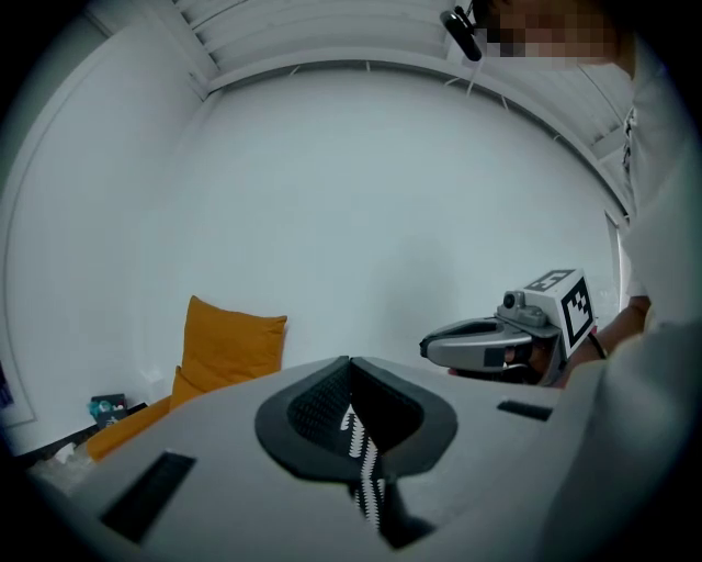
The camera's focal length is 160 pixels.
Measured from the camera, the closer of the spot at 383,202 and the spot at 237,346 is the spot at 237,346.
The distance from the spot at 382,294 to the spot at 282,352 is 0.480 metres.
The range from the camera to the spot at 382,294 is 0.633 metres.
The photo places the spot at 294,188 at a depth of 0.693 metres.
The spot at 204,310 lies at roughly 0.593 metres from the camera.
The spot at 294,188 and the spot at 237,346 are 0.718 metres apart.
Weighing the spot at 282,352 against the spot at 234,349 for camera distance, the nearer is the spot at 234,349.
